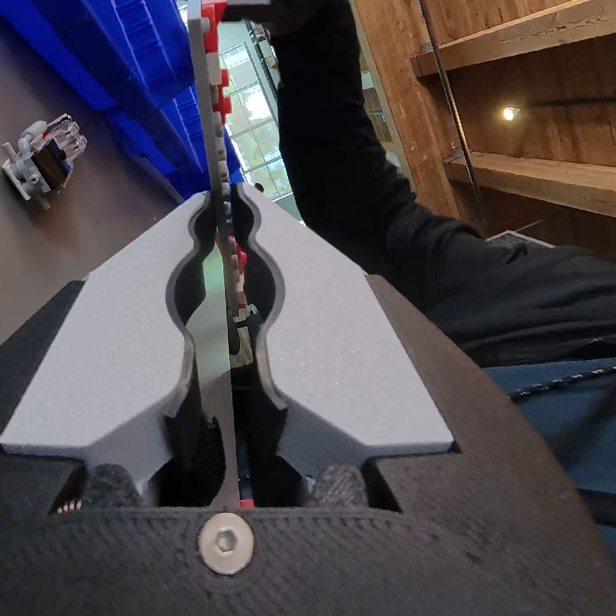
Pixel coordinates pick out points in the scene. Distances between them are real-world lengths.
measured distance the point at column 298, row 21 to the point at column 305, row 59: 3.3 inches
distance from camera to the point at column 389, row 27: 185.2 inches
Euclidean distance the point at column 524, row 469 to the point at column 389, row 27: 222.0 inches
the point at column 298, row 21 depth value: 13.6 inches
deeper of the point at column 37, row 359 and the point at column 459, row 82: the point at column 459, row 82
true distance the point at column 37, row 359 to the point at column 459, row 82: 217.9 inches
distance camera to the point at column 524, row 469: 2.8 inches
